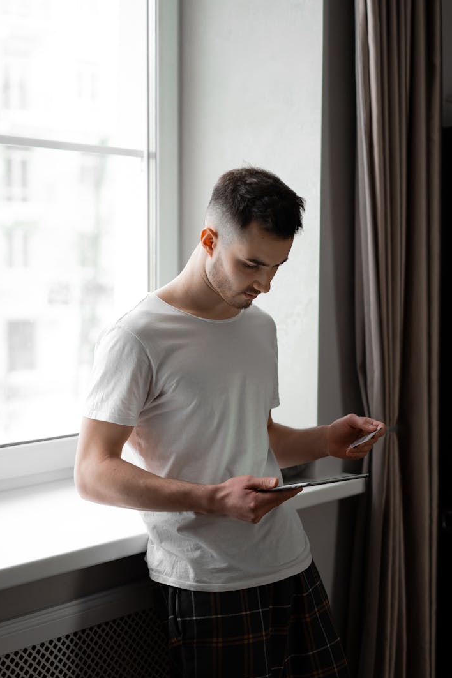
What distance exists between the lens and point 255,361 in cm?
138

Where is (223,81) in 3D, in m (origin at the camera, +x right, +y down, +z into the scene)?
(-0.01, -0.64, 1.85)

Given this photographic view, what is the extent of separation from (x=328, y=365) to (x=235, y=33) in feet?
2.75

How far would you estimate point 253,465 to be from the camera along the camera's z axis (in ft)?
4.41

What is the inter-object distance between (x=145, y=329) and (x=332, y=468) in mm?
753

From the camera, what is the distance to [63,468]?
1.75 m

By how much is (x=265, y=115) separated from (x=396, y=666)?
1.36 m

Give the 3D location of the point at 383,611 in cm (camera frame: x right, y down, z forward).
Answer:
(37, 64, 175)

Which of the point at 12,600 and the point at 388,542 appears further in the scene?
the point at 388,542

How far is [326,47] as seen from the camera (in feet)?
5.46

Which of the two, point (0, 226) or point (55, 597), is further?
point (0, 226)

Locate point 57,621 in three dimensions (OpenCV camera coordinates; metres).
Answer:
(-0.31, 0.52, 1.36)

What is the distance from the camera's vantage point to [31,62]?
1.69 meters

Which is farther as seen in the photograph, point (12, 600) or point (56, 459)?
point (56, 459)

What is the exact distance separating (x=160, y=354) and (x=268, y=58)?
0.87 metres

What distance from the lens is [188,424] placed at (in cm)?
129

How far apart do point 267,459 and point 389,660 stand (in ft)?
2.27

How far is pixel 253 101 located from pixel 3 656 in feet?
4.31

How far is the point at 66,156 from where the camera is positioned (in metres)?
1.76

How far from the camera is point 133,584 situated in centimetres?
148

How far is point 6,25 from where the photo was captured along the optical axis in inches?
64.7
